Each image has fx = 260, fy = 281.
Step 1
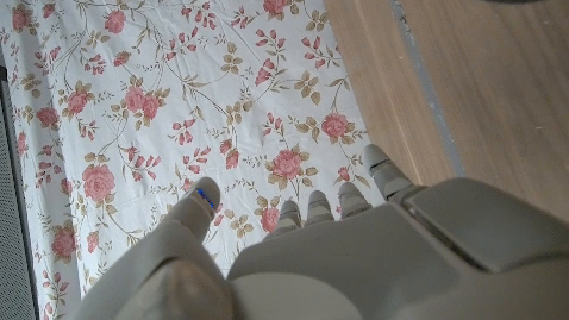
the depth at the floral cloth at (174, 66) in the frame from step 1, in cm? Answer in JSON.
{"estimate_cm": 58.1}
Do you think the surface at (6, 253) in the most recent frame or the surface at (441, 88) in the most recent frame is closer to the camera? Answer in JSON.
{"estimate": "surface at (441, 88) in the most recent frame"}
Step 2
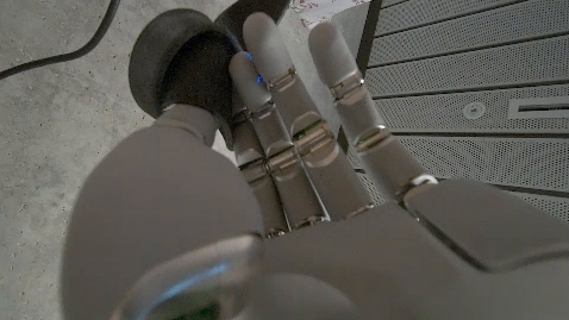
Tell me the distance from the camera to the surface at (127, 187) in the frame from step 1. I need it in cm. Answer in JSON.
{"estimate_cm": 55.6}
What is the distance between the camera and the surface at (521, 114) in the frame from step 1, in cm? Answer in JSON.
{"estimate_cm": 17.9}
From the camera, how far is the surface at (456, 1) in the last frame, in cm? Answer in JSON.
{"estimate_cm": 132.9}
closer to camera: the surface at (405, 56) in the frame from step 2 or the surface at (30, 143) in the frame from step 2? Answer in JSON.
{"estimate": "surface at (30, 143) in the frame from step 2"}
